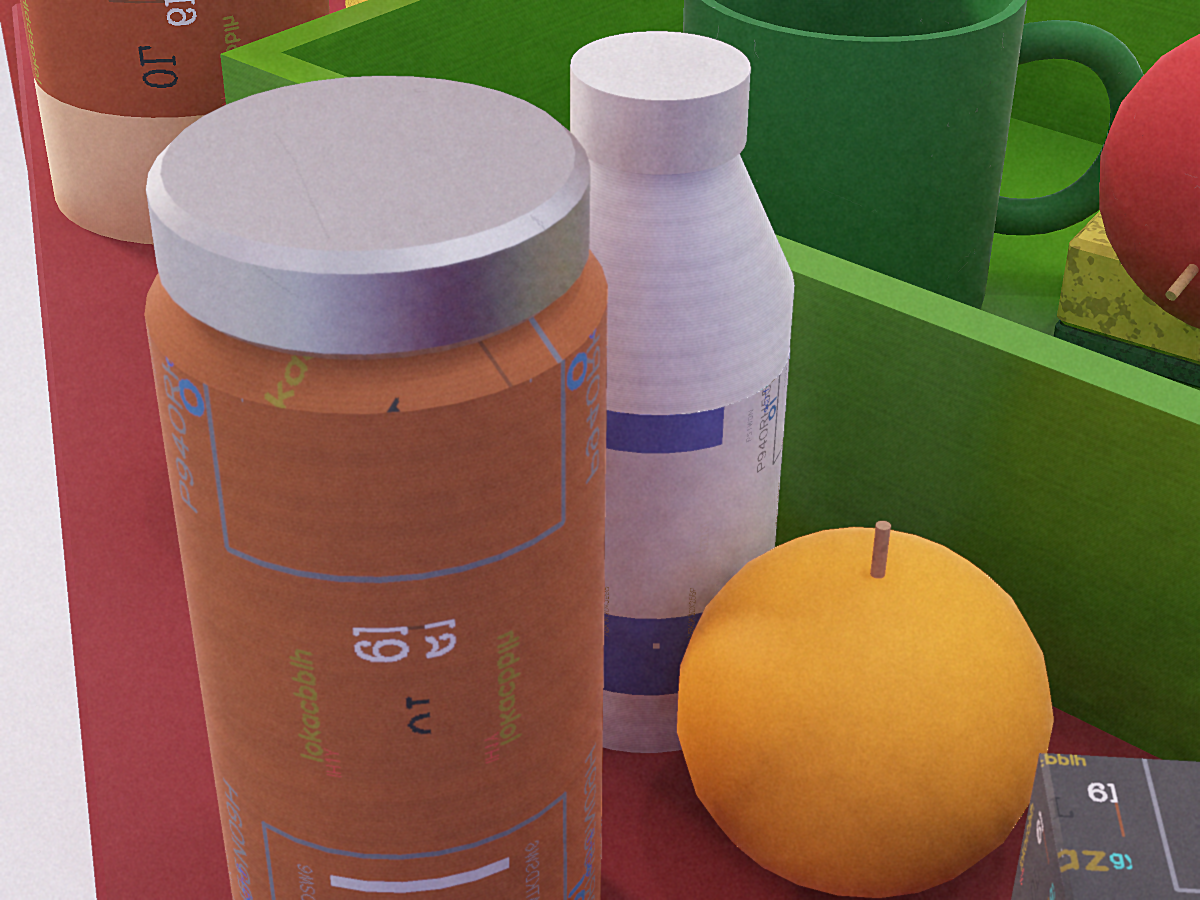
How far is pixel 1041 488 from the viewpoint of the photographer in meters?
0.347

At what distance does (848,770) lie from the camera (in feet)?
0.956

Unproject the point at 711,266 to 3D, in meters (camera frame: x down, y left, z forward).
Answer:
(-0.031, -0.019, 0.305)

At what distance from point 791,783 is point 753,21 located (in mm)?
210

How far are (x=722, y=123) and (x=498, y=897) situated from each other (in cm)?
12.8

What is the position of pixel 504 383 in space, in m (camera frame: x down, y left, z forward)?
(-0.008, 0.012, 0.228)

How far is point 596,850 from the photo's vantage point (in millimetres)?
299

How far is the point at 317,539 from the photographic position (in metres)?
0.235

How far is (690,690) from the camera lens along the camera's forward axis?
0.314 metres

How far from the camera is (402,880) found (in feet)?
0.881

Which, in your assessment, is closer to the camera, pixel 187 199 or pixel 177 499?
pixel 187 199

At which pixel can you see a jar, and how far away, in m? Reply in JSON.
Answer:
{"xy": [389, 485], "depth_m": 0.229}

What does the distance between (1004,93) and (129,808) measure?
0.269 meters

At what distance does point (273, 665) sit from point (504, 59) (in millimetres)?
311

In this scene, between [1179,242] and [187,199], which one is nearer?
[187,199]

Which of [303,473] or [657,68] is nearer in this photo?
[303,473]

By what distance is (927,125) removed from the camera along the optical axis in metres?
0.440

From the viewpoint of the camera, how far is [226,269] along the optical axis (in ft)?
0.720
